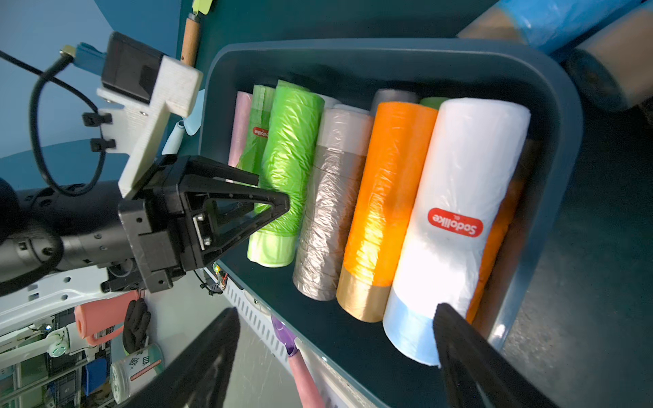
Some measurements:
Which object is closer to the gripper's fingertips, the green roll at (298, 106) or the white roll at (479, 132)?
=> The white roll
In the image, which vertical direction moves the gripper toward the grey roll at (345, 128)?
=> Up
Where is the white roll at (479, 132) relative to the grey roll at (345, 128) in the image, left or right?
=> Right
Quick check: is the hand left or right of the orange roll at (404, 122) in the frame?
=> Left
